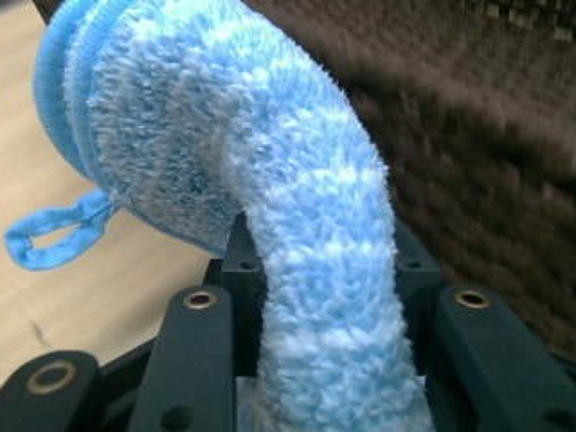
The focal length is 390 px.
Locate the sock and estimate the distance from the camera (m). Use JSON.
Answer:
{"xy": [252, 135], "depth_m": 0.075}

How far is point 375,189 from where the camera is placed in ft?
0.244

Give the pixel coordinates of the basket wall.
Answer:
[522, 162]

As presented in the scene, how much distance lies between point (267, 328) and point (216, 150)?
0.129 ft

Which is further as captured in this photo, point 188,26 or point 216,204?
point 216,204

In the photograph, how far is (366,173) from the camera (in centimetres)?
7.4

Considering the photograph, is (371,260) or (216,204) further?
(216,204)

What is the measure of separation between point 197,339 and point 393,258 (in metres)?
0.040

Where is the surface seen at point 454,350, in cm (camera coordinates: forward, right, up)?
(6.5, 2.7, -2.2)

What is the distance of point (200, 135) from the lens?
0.283 feet

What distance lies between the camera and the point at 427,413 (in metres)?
0.070

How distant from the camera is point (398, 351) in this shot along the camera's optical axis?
6.9 centimetres

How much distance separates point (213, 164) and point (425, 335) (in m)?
0.058

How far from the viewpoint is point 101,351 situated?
0.579ft

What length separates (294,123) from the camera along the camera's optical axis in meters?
0.074

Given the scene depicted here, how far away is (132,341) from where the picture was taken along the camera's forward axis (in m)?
0.179

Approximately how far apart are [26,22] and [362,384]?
15.82 inches

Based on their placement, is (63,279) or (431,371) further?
(63,279)

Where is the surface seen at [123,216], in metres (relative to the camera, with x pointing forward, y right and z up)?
(0.216, -0.093, 0.000)
